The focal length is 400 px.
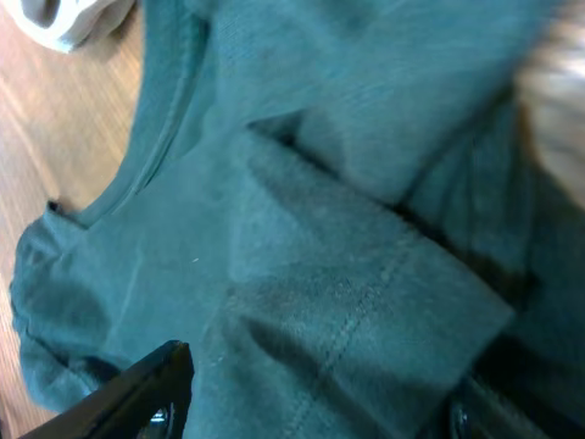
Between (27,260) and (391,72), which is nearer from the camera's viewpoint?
(391,72)

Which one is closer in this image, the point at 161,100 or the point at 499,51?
the point at 499,51

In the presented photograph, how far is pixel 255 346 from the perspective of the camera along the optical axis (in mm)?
97

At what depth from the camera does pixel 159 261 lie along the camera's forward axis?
7.31 inches

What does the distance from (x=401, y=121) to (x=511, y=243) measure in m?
0.04

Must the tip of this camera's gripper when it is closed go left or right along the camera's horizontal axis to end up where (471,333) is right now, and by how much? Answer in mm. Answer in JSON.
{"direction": "right", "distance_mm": 32}

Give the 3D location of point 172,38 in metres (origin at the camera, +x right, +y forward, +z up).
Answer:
(-0.052, 0.175, 0.080)

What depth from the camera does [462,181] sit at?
9.9 cm

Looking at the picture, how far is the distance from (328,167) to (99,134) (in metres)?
0.17

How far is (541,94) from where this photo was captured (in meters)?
0.10

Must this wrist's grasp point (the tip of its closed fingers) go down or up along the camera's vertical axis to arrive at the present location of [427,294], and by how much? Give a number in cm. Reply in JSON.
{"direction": "up", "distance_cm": 1.8}

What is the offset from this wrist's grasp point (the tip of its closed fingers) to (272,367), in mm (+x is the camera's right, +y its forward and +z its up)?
(-9, -2, 0)

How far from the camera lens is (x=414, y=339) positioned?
0.263 ft

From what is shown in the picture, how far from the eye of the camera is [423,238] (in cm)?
9.1

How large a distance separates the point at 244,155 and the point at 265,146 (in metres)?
0.01

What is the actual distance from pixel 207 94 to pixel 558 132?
0.433 feet

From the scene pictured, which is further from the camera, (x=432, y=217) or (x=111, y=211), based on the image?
(x=111, y=211)

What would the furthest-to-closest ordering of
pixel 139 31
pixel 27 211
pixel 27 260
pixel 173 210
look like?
pixel 27 211, pixel 27 260, pixel 139 31, pixel 173 210

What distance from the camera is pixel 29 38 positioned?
290 mm

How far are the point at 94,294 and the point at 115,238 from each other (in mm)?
36

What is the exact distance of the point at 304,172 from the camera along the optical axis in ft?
0.38

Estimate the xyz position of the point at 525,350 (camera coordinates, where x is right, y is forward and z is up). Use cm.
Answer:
(5.6, 9.2, -3.2)

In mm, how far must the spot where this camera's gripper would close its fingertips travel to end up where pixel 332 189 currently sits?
45

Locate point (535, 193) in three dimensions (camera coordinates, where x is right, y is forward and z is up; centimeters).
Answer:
(5.9, 9.2, 0.6)

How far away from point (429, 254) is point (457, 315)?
15 mm

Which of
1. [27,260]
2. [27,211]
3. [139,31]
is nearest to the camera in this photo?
[139,31]

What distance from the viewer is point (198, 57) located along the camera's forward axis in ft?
0.57
